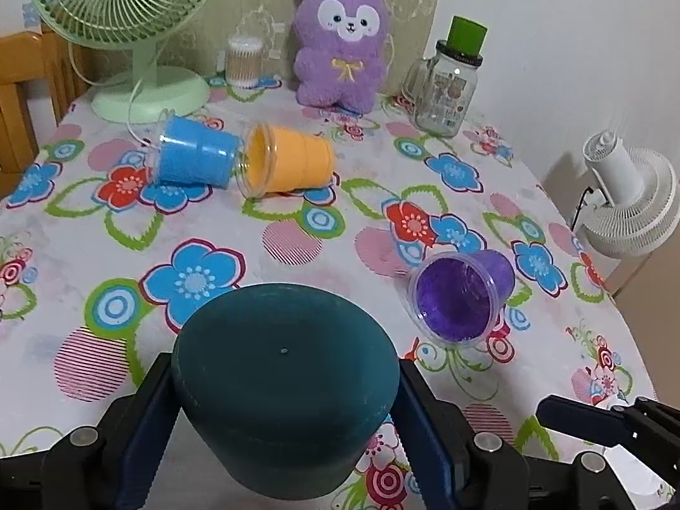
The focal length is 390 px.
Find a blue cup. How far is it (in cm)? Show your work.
Location: (184, 153)
Endpoints: (182, 185), (200, 123)
Span in the image = √((200 − 182)² + (185 − 123)²) = 65 px
Real span ≈ 6.3 cm
Distance from the camera = focal length × real span / span in the image = 390 × 6.3 / 65 = 37.8 cm
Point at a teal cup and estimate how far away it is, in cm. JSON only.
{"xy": [283, 373], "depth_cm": 9.3}
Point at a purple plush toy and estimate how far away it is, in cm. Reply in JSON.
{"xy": [340, 24], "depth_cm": 47.1}
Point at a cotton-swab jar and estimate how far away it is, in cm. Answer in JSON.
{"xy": [245, 52], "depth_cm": 52.5}
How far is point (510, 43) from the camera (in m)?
0.555
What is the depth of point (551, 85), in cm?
61.5
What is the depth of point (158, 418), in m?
0.093
